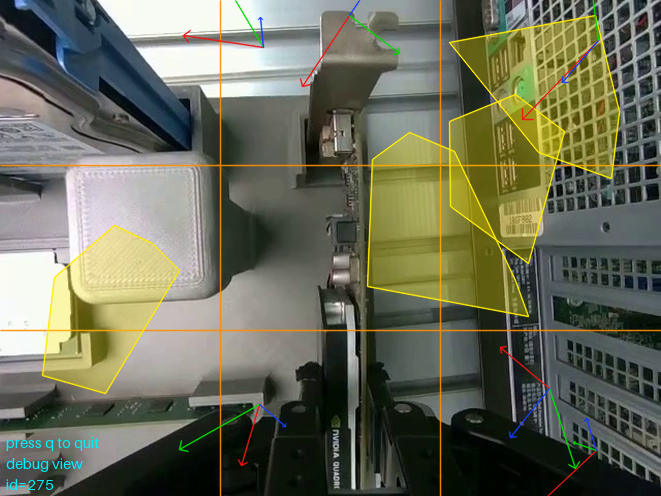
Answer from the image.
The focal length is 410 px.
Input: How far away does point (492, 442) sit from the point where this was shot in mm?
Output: 91 mm
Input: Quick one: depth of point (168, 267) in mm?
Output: 77 mm
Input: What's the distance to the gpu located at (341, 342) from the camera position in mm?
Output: 142 mm
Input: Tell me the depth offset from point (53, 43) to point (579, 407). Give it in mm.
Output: 110 mm
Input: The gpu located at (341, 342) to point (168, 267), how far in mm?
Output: 79 mm
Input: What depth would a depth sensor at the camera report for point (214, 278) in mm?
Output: 80 mm
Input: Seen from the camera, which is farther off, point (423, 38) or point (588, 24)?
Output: point (423, 38)
